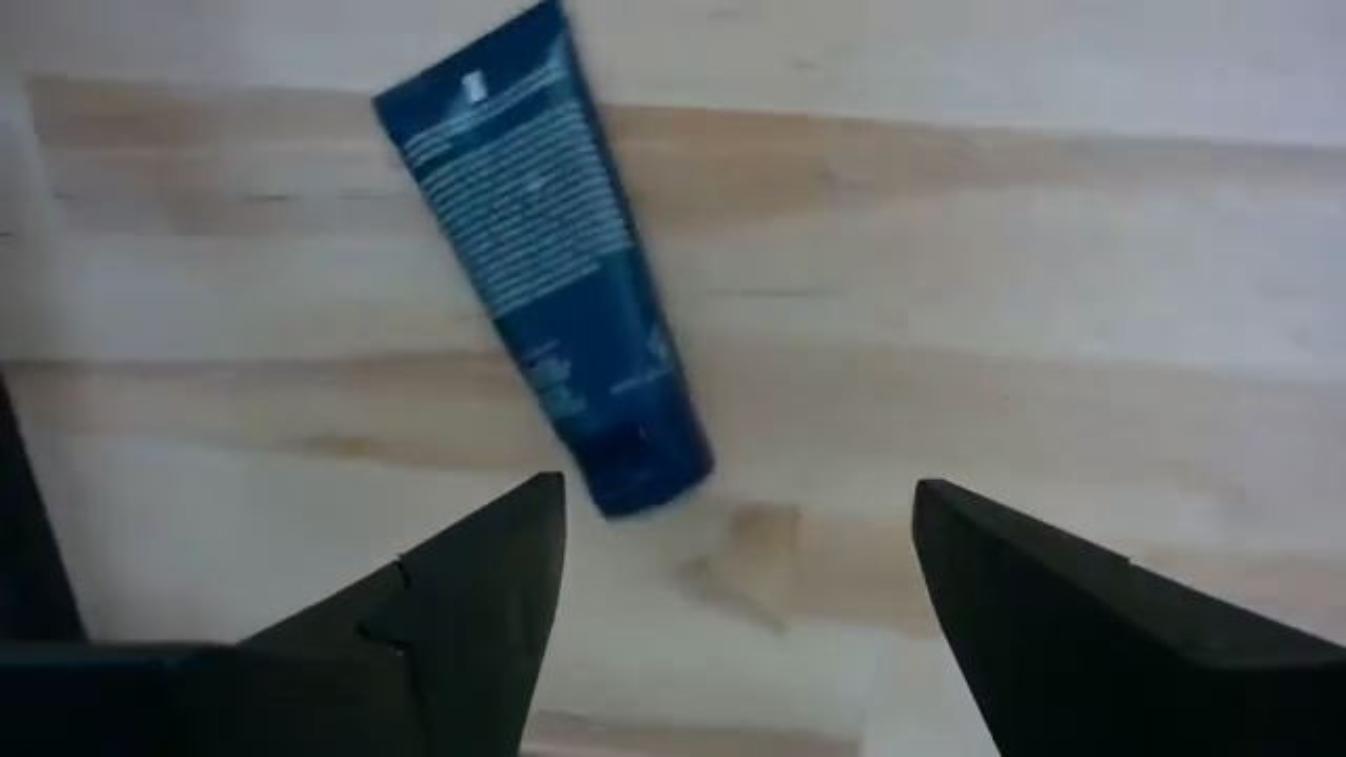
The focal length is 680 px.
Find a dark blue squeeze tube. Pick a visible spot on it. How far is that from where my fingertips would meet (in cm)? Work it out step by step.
Where the fingertips would meet: pixel (742, 504), depth ≈ 11.0 cm
Dark blue squeeze tube: pixel (493, 127), depth ≈ 13.8 cm
Ahead = object depth − fingertip depth = 13.8 − 11.0 = 2.8 cm
Right of the fingertips ≈ -4.8 cm
Down from the fingertips ≈ -7.1 cm
Distance = √(ahead² + right² + down²) = √(2.8² + (-4.8)² + (-7.1)²) = 9.0 cm
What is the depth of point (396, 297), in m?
0.165
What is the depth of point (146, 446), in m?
0.190
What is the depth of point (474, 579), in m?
0.071
